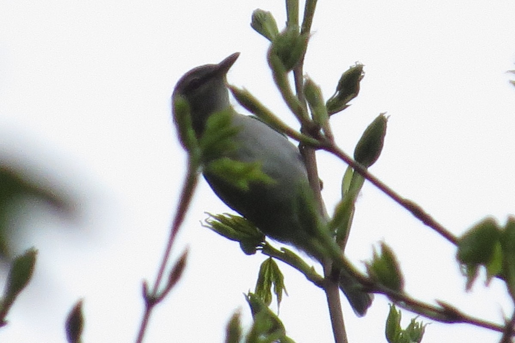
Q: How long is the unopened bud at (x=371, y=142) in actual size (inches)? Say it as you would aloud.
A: one inch
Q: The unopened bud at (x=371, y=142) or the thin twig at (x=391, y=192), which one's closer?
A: the thin twig
